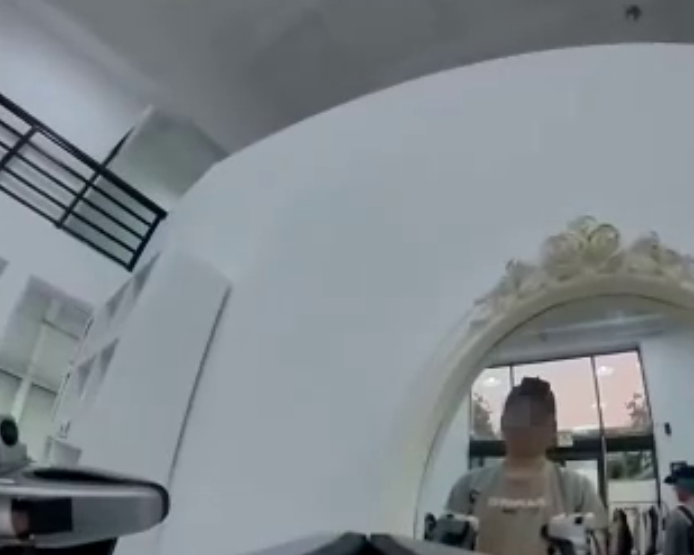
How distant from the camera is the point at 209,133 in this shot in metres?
4.004

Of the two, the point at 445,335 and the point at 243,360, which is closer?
the point at 445,335

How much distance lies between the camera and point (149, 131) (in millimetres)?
4005

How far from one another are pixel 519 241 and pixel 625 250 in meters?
0.191

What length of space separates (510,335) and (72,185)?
407.3 centimetres

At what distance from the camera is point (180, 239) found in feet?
7.489

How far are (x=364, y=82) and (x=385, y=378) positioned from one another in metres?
3.376

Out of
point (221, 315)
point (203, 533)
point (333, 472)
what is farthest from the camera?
point (221, 315)

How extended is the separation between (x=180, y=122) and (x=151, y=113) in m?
0.416

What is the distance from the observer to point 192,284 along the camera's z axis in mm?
1066

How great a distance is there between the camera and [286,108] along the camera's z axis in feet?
11.840

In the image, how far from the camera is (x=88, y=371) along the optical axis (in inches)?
46.46

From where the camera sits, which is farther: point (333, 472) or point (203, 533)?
point (203, 533)

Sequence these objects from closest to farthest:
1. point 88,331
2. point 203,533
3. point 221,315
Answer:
point 203,533 → point 221,315 → point 88,331

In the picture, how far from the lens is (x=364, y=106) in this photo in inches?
57.07

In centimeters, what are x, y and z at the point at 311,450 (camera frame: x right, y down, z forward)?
(-6.6, 29.8, 53.6)

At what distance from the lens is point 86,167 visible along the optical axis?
3.161 m

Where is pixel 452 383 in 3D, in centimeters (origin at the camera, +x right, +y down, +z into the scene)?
(14.4, 13.9, 43.0)

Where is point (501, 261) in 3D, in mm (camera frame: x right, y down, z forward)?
(254, -34, 539)

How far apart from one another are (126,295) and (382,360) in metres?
1.042

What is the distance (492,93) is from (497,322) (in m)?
0.796

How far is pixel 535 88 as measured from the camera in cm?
81.6

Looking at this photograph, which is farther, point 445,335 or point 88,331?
point 88,331
